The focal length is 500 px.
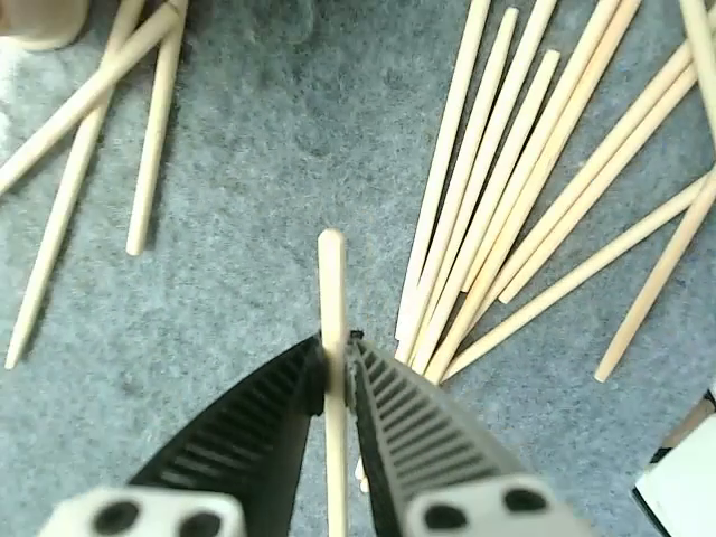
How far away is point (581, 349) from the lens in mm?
199

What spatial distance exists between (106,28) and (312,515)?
0.220 meters

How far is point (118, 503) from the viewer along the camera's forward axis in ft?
0.239

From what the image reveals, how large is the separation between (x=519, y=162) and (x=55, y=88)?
152 mm

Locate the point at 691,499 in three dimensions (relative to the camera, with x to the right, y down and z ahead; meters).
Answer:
(0.150, 0.104, 0.225)

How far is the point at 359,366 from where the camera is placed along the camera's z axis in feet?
0.383

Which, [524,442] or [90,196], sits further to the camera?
[524,442]

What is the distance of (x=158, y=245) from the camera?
18.6 centimetres

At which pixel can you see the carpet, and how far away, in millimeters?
(224, 167), 172 millimeters

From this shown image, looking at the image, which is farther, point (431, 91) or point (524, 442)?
point (524, 442)

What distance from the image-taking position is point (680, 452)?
218 mm

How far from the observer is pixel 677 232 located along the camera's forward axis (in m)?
0.176

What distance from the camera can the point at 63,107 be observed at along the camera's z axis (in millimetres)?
156

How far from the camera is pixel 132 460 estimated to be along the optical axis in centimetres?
23.5

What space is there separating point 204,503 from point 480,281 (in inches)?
5.20

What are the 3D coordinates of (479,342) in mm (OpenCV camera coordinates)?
(47, 29, 197)

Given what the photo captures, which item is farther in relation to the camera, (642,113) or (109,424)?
(109,424)

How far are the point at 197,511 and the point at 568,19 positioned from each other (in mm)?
157
